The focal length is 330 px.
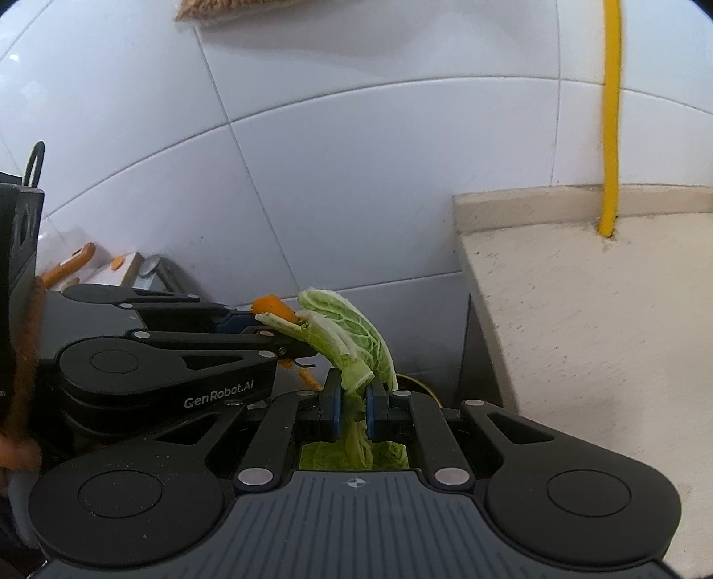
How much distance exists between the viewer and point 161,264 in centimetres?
36.8

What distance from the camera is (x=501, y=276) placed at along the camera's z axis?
303 mm

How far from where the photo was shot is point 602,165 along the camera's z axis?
29.1 cm

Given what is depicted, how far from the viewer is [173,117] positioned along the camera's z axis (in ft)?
0.830

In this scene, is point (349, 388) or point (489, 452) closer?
point (489, 452)

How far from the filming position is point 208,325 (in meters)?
0.177

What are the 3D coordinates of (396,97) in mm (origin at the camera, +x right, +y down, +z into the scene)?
(36, -183, 258)

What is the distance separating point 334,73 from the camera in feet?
0.786

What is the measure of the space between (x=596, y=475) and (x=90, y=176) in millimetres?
472

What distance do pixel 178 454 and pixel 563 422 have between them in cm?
24.3

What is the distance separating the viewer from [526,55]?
0.704 feet

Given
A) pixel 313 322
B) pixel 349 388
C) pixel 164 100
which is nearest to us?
pixel 349 388

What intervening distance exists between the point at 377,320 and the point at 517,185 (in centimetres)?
27.1

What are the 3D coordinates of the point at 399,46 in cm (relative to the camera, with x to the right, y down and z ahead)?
(3.6, -21.6, 22.0)

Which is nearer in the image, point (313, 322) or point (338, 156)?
point (313, 322)

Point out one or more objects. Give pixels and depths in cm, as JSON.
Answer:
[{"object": "cabbage leaf", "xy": [356, 330], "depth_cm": 15.5}, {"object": "peel", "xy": [273, 309], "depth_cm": 18.1}, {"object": "countertop", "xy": [601, 312], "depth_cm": 25.0}]

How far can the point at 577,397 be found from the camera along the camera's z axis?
0.208 metres

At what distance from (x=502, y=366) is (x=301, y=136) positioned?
272 mm
